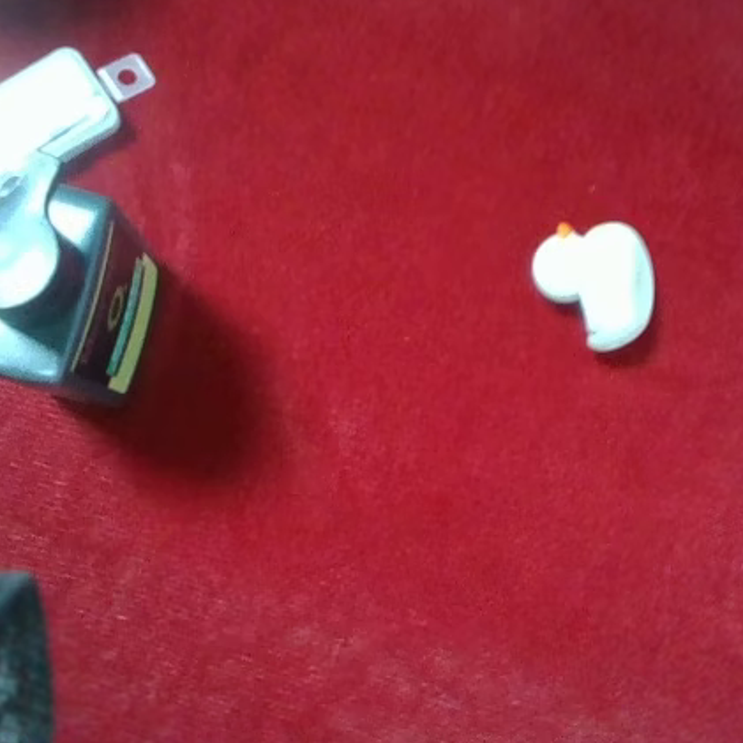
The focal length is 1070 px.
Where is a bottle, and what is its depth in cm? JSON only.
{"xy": [53, 276], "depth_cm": 30.6}
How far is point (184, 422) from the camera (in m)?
0.436
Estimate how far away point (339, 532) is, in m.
0.437
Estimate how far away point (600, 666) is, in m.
0.441
